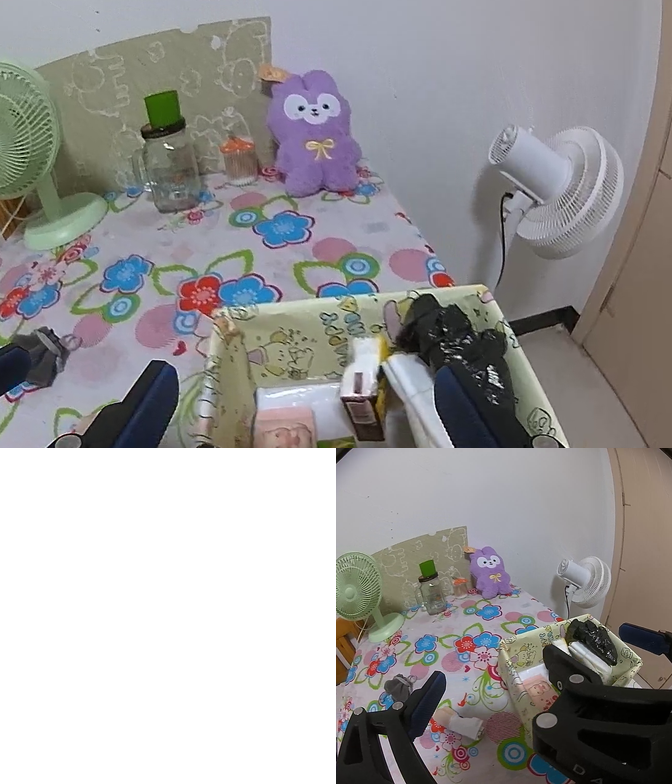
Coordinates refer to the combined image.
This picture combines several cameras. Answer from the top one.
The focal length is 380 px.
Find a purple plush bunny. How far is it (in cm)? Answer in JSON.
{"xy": [315, 134], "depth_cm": 56.0}
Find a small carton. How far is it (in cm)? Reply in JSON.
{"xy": [361, 398], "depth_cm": 21.4}
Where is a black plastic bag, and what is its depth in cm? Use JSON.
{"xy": [457, 337], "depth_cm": 20.5}
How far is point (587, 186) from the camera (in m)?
0.527
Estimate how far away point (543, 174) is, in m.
0.590
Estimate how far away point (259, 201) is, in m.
0.582
